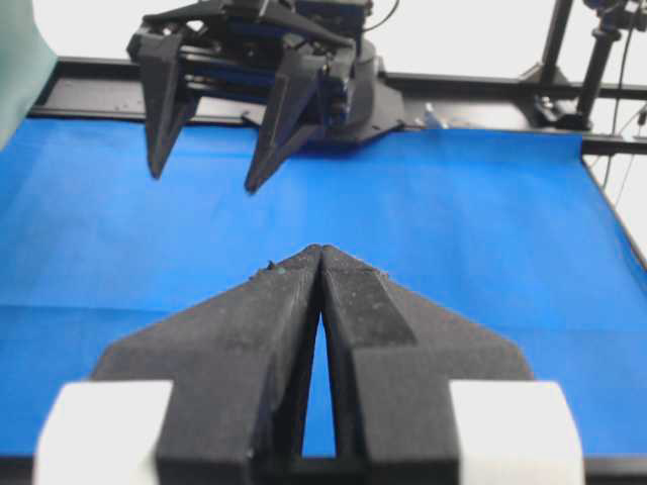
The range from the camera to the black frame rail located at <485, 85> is 870 mm.
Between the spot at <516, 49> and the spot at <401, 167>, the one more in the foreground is the spot at <401, 167>.
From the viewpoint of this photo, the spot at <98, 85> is 825 mm away.
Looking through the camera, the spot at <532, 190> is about 683 mm away.
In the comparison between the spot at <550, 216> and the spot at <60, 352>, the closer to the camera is the spot at <60, 352>.
